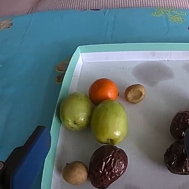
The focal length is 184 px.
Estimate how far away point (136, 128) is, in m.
0.206
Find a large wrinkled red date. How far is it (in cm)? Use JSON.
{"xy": [108, 166], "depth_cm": 15.2}
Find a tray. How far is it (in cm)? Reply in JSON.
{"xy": [69, 76], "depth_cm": 24.1}
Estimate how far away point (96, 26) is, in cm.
36.7
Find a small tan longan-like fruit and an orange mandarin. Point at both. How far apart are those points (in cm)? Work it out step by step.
Small tan longan-like fruit: at (134, 93), depth: about 21.8 cm
Orange mandarin: at (103, 91), depth: about 21.0 cm
Difference in the image plane: about 3.7 cm
Depth difference = 21.8 - 21.0 = 0.8 cm
Straight-line distance = sqrt(difference in the image plane^2 + depth difference^2) = sqrt(3.7^2 + 0.8^2) = 3.8 cm
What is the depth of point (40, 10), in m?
0.498
